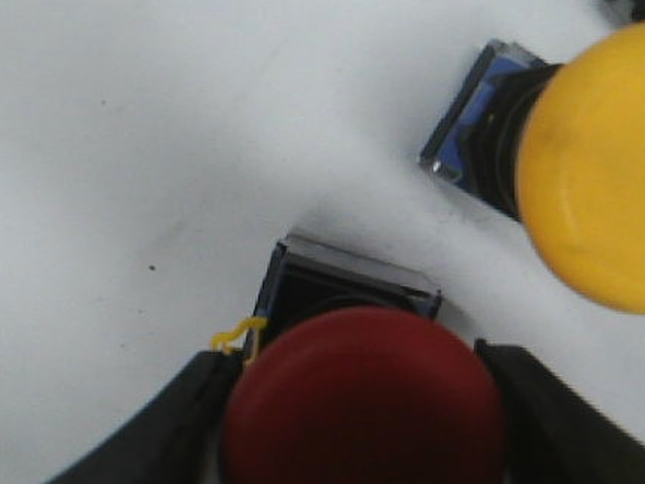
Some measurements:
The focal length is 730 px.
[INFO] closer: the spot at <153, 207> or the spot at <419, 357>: The spot at <419, 357>.
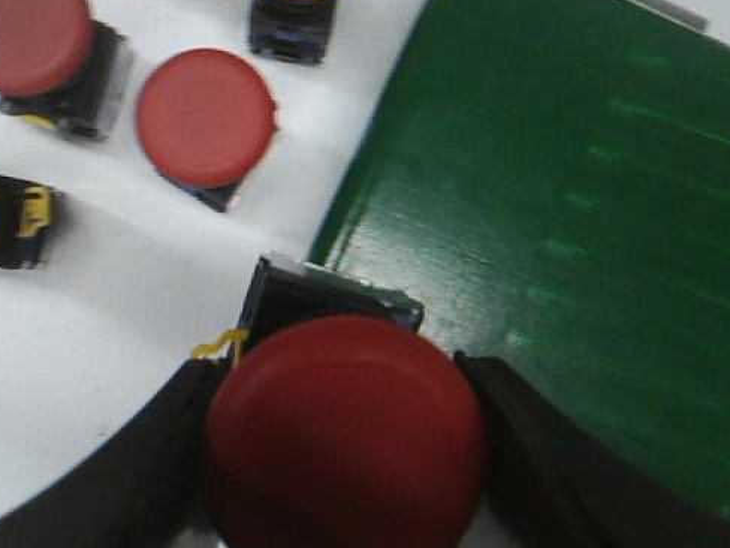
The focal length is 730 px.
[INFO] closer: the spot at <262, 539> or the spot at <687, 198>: The spot at <262, 539>.
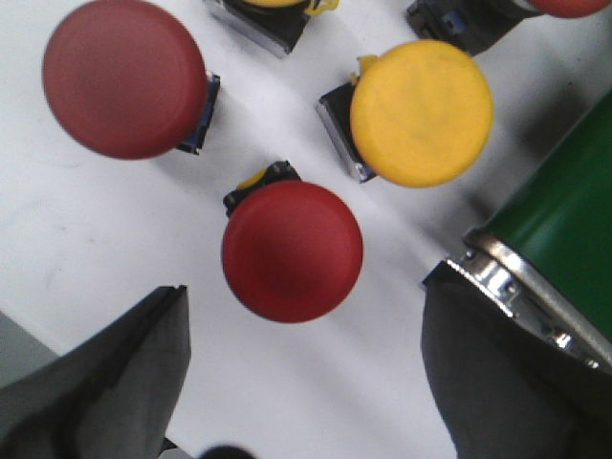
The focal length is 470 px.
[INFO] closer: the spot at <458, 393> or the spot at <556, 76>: The spot at <458, 393>.
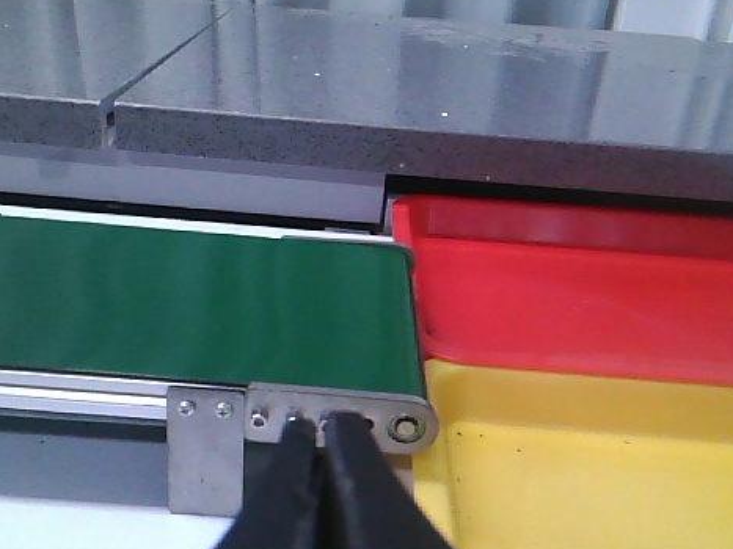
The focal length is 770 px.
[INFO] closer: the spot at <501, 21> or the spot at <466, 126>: The spot at <466, 126>.
